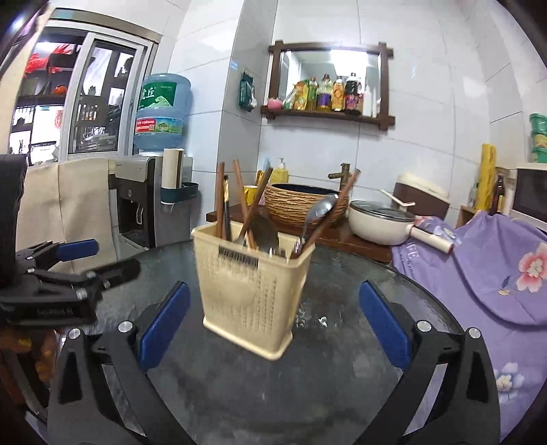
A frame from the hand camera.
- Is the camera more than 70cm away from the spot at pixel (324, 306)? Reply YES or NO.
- NO
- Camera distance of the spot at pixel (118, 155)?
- approximately 87.7cm
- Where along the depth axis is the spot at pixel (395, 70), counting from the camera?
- approximately 83.6cm
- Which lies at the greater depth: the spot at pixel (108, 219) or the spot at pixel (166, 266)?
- the spot at pixel (108, 219)
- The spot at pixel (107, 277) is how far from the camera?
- approximately 10.9cm
